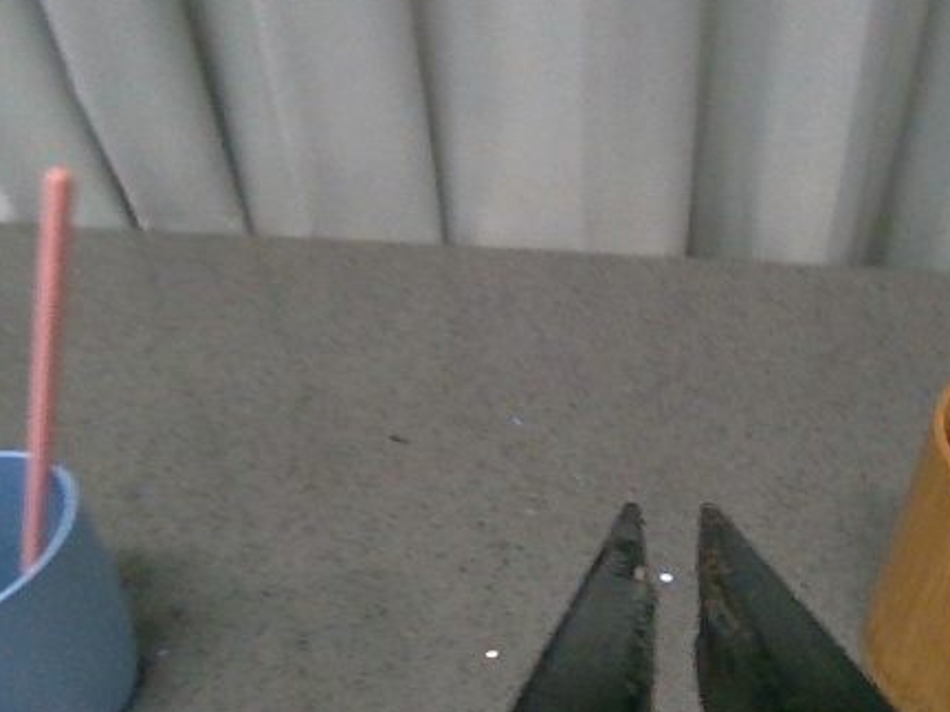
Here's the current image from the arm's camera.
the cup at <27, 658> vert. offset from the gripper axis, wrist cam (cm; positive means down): 17.4
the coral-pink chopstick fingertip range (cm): 26.0
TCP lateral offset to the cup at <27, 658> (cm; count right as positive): -19.5
